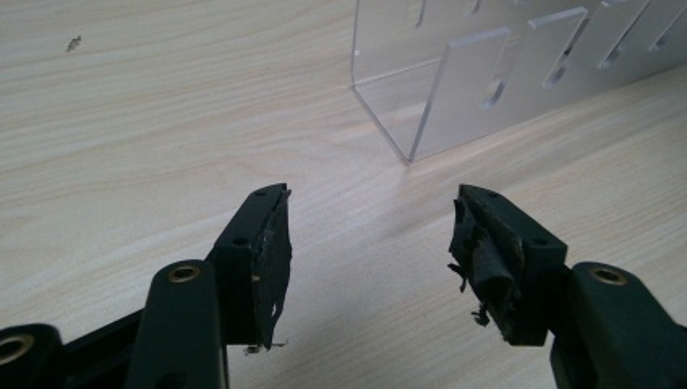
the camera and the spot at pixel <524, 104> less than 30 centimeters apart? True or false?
true

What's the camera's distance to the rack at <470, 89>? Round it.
about 15 centimeters

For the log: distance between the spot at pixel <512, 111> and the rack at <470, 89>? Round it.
about 5 centimeters

